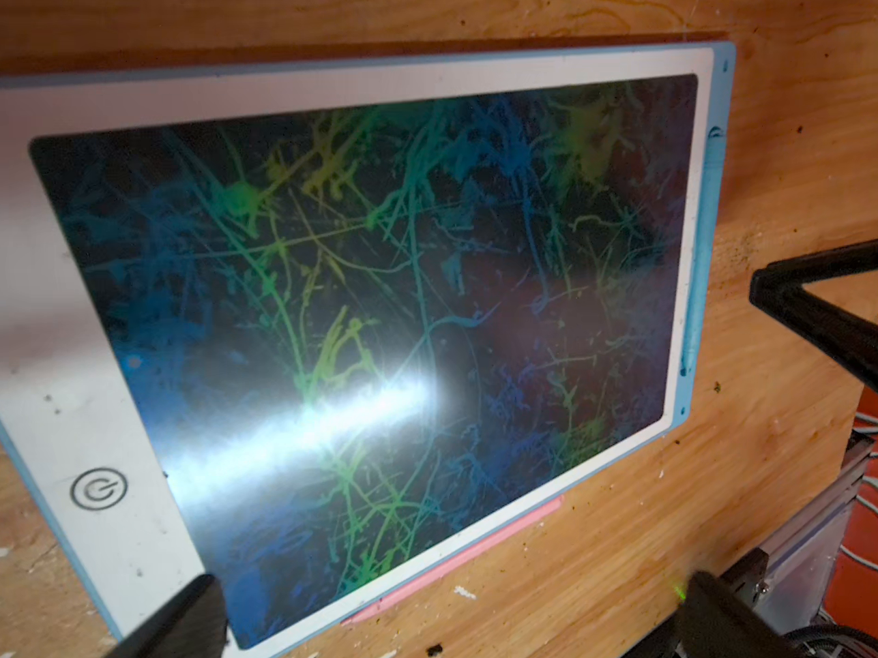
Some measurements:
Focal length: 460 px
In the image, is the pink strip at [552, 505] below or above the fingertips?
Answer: Above.
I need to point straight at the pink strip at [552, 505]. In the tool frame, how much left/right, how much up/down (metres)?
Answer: Right by 0.053 m, down by 0.094 m.
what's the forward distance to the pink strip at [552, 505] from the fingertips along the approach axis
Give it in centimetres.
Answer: 11.7 cm.
